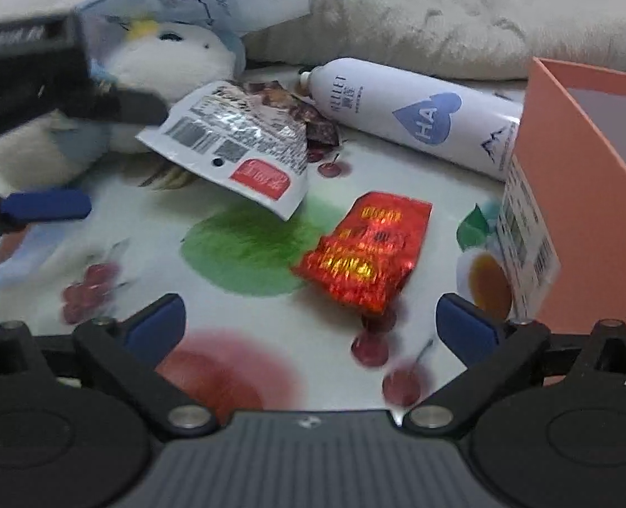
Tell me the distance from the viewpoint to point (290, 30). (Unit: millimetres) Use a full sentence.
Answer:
The depth of point (290, 30) is 405 mm.
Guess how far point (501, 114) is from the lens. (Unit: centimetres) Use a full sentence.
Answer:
From where the picture was taken, point (501, 114) is about 26.1 cm away.
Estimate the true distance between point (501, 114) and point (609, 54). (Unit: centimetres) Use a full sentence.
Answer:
A string stretched from point (501, 114) to point (609, 54) would measure 27.2 cm.
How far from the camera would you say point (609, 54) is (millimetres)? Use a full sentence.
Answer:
The distance between the lens and point (609, 54) is 354 mm.
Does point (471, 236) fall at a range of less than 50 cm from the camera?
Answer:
yes
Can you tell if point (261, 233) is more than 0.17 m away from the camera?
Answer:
yes
